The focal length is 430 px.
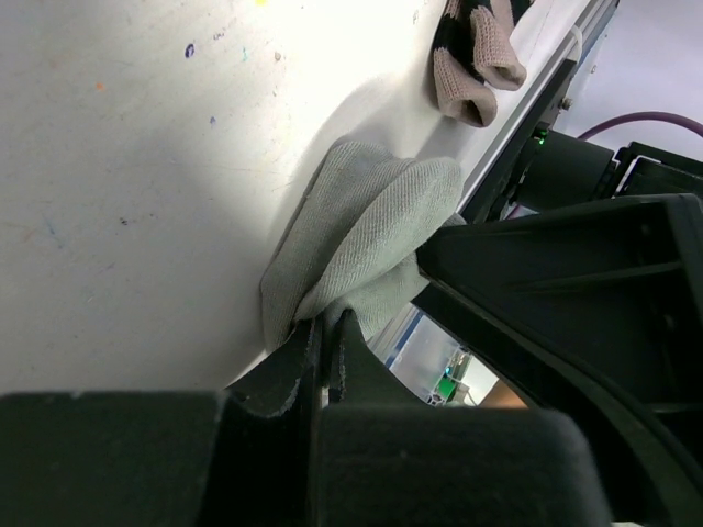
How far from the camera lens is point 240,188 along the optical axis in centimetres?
9.6

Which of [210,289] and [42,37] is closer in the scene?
[42,37]

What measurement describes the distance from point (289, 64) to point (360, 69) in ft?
0.10

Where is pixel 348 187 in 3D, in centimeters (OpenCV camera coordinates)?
(0.0, -2.3, 12.5)

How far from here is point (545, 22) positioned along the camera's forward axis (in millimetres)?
259

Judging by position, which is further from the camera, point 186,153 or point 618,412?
point 618,412

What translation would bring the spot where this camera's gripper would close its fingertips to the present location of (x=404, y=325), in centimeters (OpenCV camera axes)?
(4.3, 2.3, 14.5)

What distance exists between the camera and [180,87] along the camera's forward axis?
0.237ft

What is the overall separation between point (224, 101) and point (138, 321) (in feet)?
0.16

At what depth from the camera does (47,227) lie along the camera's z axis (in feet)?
0.21

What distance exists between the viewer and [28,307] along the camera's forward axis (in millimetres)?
67

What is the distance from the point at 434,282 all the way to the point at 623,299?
5.8cm

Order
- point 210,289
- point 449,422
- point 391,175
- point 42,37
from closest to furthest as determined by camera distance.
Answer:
point 449,422 < point 42,37 < point 210,289 < point 391,175

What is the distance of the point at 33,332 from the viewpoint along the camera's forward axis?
0.07 m

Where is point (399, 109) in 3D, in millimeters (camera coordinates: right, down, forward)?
(17, -53, 145)

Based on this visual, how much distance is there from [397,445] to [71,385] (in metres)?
0.08

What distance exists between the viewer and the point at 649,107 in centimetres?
53.9

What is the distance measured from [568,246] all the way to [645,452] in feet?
0.21

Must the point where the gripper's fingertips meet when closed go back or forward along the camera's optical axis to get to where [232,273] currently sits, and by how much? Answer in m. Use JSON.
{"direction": "back", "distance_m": 0.041}

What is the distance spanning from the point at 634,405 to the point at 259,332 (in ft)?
0.35

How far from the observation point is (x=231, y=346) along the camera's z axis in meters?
0.12

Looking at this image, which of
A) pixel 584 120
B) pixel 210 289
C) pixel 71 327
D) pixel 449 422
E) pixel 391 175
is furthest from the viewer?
pixel 584 120

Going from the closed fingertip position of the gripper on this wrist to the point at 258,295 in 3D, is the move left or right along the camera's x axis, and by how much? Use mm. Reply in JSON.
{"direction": "left", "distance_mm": 20}

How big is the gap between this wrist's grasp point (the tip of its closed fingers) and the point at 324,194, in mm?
47

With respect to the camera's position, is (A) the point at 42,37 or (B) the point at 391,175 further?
(B) the point at 391,175

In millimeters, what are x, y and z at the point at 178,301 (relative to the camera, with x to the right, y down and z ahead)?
(-38, 8, 96)

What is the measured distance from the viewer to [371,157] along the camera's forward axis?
12.8cm
